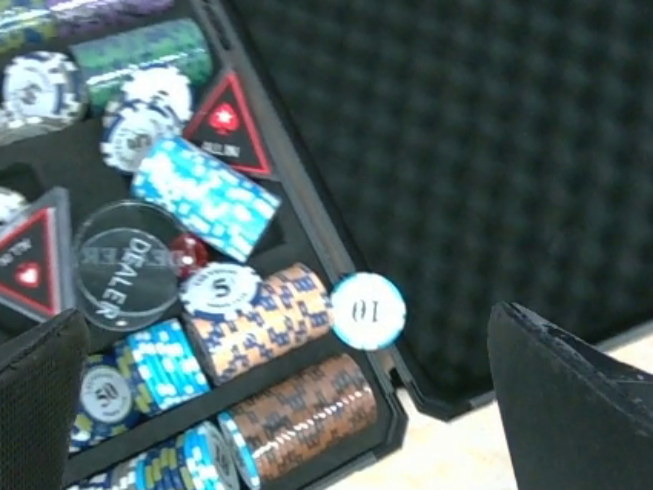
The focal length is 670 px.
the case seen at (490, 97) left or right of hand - right
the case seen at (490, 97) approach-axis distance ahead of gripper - 20.5 cm
